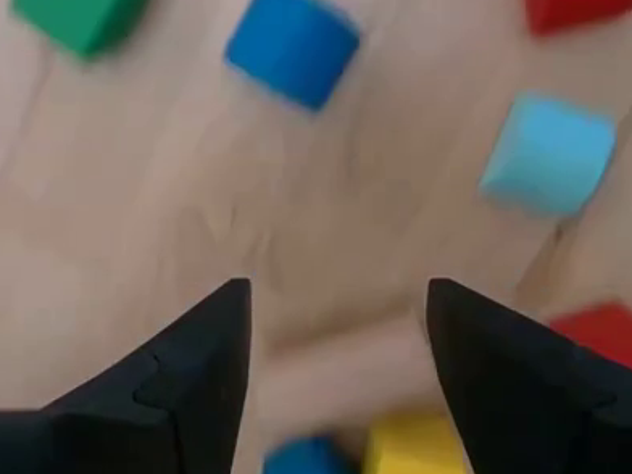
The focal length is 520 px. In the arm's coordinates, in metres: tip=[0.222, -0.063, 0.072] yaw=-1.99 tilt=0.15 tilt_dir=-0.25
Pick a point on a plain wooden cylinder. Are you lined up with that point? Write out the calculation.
Plain wooden cylinder: pixel (329, 381)
Going straight down, the gripper lands at: (320, 224)
Gap right in the picture ≈ 0.003 m
Gap up in the picture ≈ -0.052 m
Picture right, in the arm's axes = (cos(yaw), sin(yaw)) = (cos(-1.99), sin(-1.99)) = (-0.407, -0.913)
Picture up, in the arm's axes = (-sin(yaw), cos(yaw)) = (0.913, -0.407)
Move = gap right * picture right + gap up * picture up = 0.003 * (-0.407, -0.913) + (-0.052) * (0.913, -0.407) = (-0.049, 0.018) m
Goal = tip + move = (0.222, -0.063) + (-0.049, 0.018) = (0.173, -0.045) m
Distance to move = sqrt((-0.049)^2 + 0.018^2) = 0.052 m
Lined up (within 0.02 m)? 0.052 >= 0.02, so no
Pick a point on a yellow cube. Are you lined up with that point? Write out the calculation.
Yellow cube: pixel (415, 458)
Going straight down, the gripper lands at: (320, 224)
Gap right in the picture ≈ 0.032 m
Gap up in the picture ≈ -0.074 m
Picture right, in the arm's axes = (cos(yaw), sin(yaw)) = (cos(-1.99), sin(-1.99)) = (-0.407, -0.913)
Picture up, in the arm's axes = (-sin(yaw), cos(yaw)) = (0.913, -0.407)
Move = gap right * picture right + gap up * picture up = 0.032 * (-0.407, -0.913) + (-0.074) * (0.913, -0.407) = (-0.081, 0.001) m
Goal = tip + move = (0.222, -0.063) + (-0.081, 0.001) = (0.141, -0.062) m
Distance to move = sqrt((-0.081)^2 + 0.001^2) = 0.081 m
Lined up (within 0.02 m)? 0.081 >= 0.02, so no
